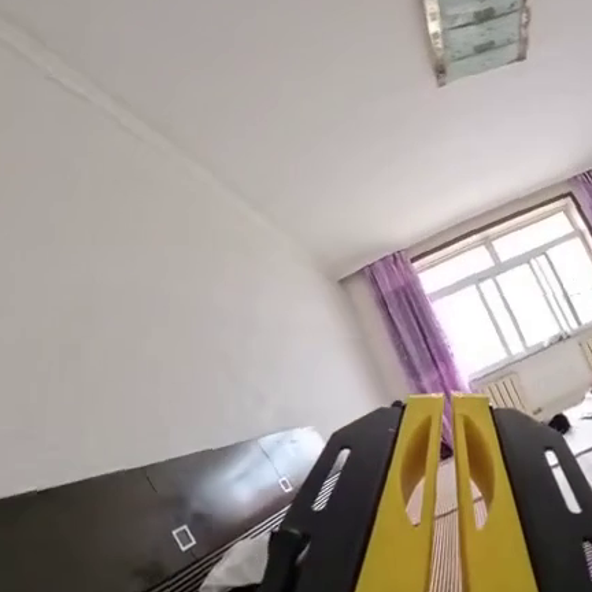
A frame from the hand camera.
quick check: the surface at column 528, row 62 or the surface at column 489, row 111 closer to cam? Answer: the surface at column 528, row 62
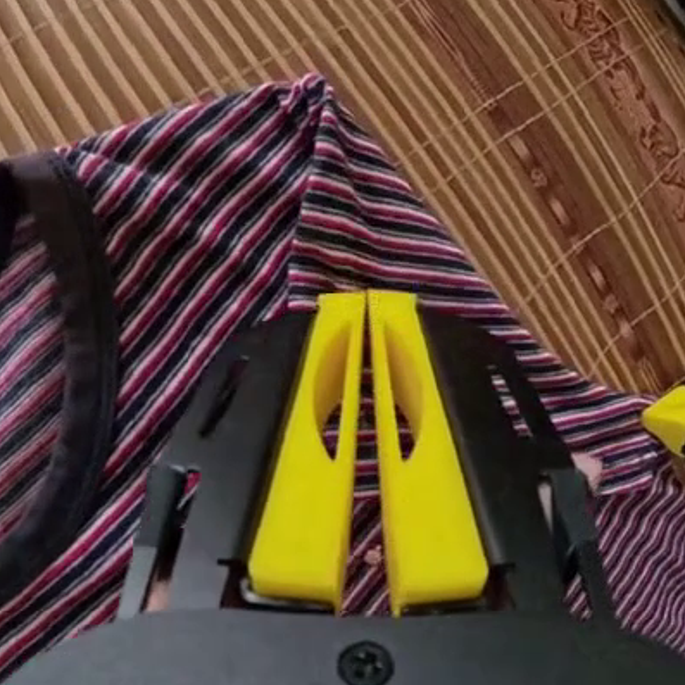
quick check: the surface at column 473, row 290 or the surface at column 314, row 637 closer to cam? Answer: the surface at column 314, row 637
